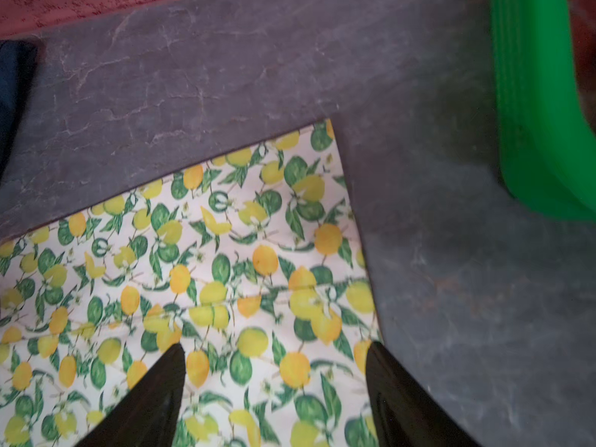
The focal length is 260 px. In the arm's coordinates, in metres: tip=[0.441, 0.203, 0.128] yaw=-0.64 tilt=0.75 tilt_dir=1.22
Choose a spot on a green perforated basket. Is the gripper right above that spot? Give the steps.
Green perforated basket: pixel (560, 170)
Where the gripper would land: (305, 319)
Offset right in the image ≈ 0.115 m
Offset up in the image ≈ 0.066 m
Image right, in the arm's axes = (cos(yaw), sin(yaw)) = (cos(-0.64), sin(-0.64)) = (0.802, -0.597)
Image up, in the arm's axes = (-sin(yaw), cos(yaw)) = (0.597, 0.802)
Move = offset right × image right + offset up × image up = 0.115 × (0.802, -0.597) + 0.066 × (0.597, 0.802) = (0.132, -0.016) m
Goal = tip + move = (0.441, 0.203) + (0.132, -0.016) = (0.573, 0.187) m
Distance to move = √(0.132² + (-0.016)²) = 0.133 m
Lined up (within 0.02 m)? 0.133 ≥ 0.02, so no
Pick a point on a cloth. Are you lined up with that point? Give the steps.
Cloth: pixel (216, 261)
Where the gripper would land: (305, 319)
Offset right in the image ≈ -0.075 m
Offset up in the image ≈ 0.044 m
Image right, in the arm's axes = (cos(yaw), sin(yaw)) = (cos(-0.64), sin(-0.64)) = (0.802, -0.597)
Image up, in the arm's axes = (-sin(yaw), cos(yaw)) = (0.597, 0.802)
Move = offset right × image right + offset up × image up = -0.075 × (0.802, -0.597) + 0.044 × (0.597, 0.802) = (-0.034, 0.080) m
Goal = tip + move = (0.441, 0.203) + (-0.034, 0.080) = (0.407, 0.283) m
Distance to move = √((-0.034)² + 0.080²) = 0.087 m
Lined up (within 0.02 m)? 0.087 ≥ 0.02, so no
